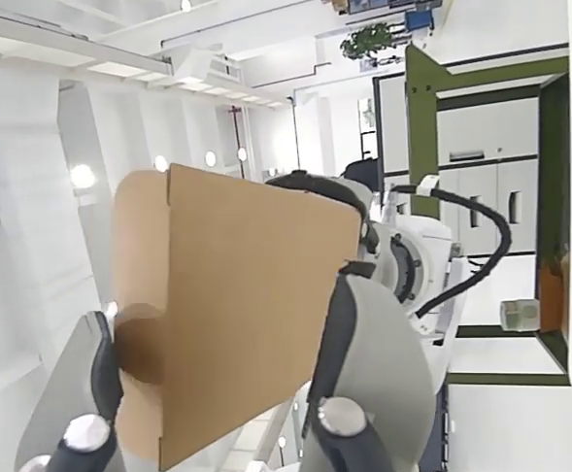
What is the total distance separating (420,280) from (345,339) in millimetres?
284

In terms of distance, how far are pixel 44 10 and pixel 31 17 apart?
18.0 centimetres

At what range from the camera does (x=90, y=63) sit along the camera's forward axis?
4643 millimetres

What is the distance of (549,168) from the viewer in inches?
44.48

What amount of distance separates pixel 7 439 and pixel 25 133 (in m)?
3.030

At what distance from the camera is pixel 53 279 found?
14.738 ft

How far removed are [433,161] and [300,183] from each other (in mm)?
758

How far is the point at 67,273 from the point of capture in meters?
4.641

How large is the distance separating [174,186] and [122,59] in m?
5.295

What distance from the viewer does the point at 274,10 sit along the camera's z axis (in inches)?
198.76

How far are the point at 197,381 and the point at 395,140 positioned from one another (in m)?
1.553

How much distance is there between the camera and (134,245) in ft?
0.383

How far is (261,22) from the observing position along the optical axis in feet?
16.855

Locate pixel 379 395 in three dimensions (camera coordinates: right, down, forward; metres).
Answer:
(0.018, 0.031, 0.091)

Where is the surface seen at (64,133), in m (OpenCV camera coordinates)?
(-2.459, -1.164, 5.057)

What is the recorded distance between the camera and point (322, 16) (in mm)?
4937

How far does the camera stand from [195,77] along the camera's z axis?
214.91 inches

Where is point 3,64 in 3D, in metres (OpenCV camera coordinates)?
(-2.644, -1.631, 4.252)
